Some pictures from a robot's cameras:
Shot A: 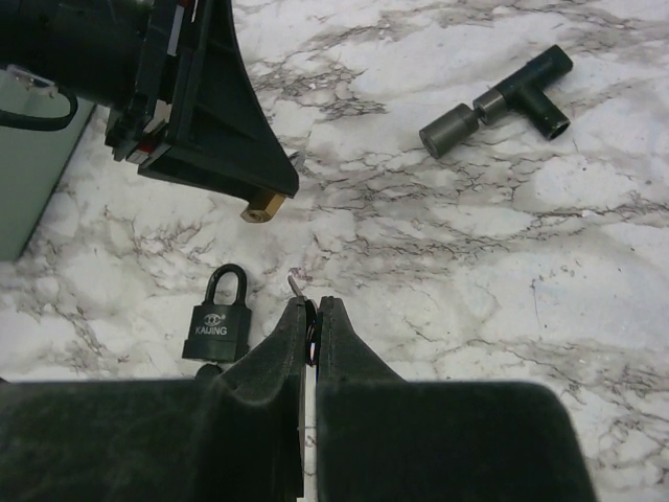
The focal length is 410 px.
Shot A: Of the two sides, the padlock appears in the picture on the left.
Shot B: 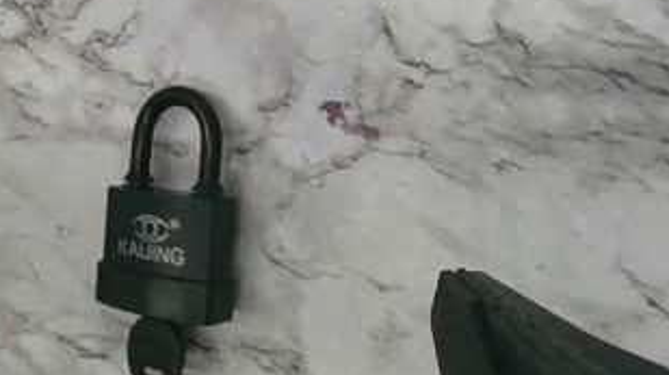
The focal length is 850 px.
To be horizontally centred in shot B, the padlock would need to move right.
